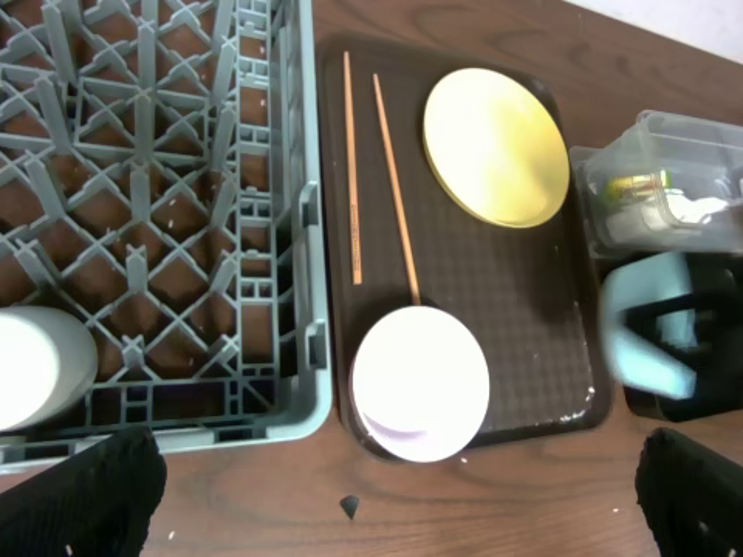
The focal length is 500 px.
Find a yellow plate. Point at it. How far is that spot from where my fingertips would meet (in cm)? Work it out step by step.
Where the fingertips would meet: at (388, 457), depth ≈ 9.5 cm
Yellow plate: at (494, 146), depth ≈ 54.6 cm
Ahead = object depth − fingertip depth = 54.6 − 9.5 = 45.1 cm
Right of the fingertips ≈ 11.0 cm
Down from the fingertips ≈ -17.8 cm
Total distance = √(ahead² + right² + down²) = √(45.1² + 11.0² + (-17.8)²) = 49.7 cm
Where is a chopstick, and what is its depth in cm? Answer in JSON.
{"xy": [387, 146], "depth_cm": 49.0}
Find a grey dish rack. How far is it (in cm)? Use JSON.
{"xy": [109, 184], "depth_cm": 36.4}
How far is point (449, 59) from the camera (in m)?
0.555
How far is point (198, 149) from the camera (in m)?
0.405
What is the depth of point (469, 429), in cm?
40.4
